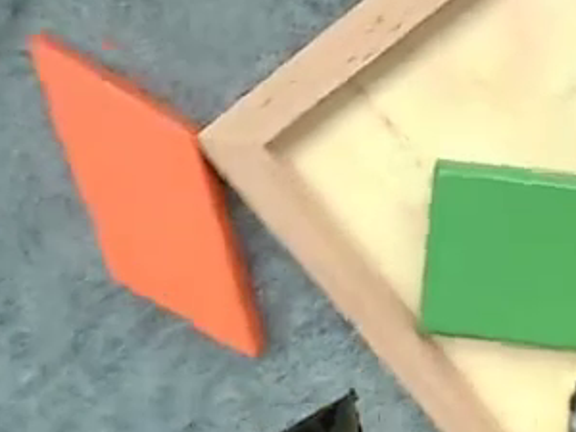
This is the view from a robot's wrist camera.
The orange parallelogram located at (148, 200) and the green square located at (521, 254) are 7.4 cm apart.
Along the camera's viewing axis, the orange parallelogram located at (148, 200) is 17.7 cm out.
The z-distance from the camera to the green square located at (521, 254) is 16.3 cm.
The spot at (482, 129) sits 16.7 cm from the camera.
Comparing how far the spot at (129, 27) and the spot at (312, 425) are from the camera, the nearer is the spot at (312, 425).
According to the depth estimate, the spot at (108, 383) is 20.0 cm from the camera.
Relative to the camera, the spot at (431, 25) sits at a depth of 15.9 cm.
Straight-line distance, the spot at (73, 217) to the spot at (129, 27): 4.1 cm.
